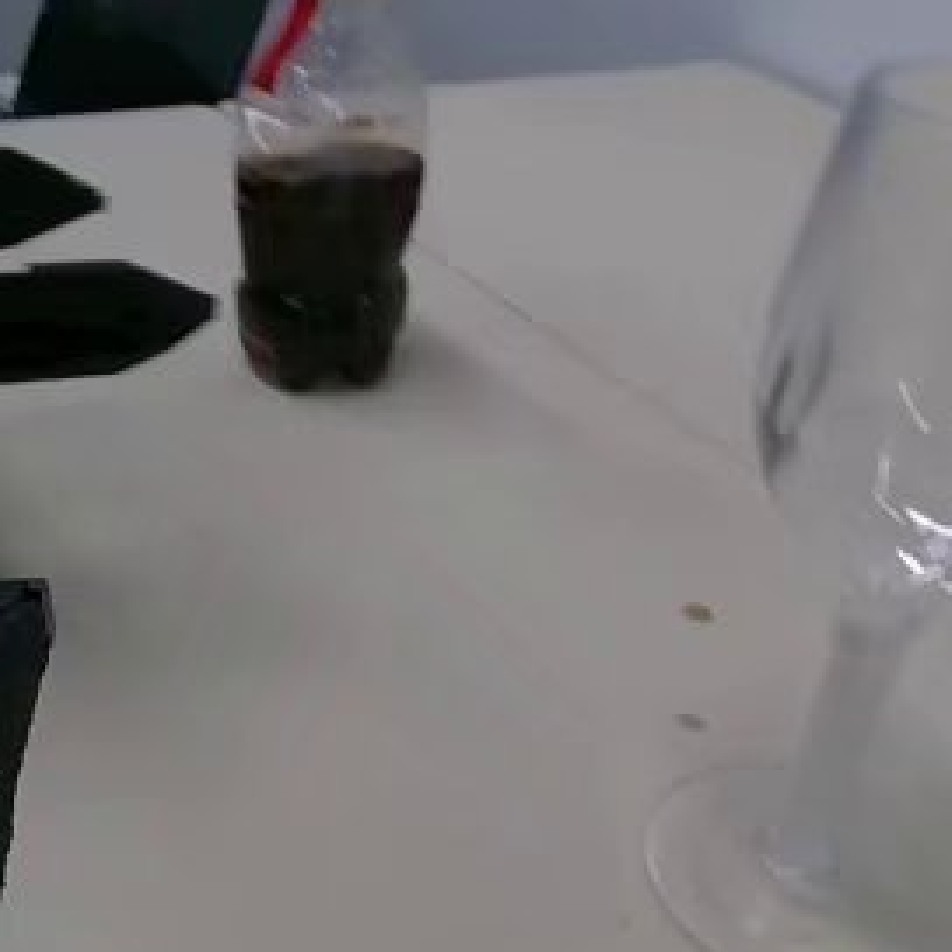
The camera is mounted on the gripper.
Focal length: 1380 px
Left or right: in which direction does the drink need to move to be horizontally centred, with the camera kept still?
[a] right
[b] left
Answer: a
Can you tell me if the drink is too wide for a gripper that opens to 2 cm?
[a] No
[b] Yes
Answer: b
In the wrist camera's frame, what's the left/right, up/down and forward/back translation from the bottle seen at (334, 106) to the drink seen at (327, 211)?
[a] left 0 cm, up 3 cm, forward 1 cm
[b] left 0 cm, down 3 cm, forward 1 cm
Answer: b
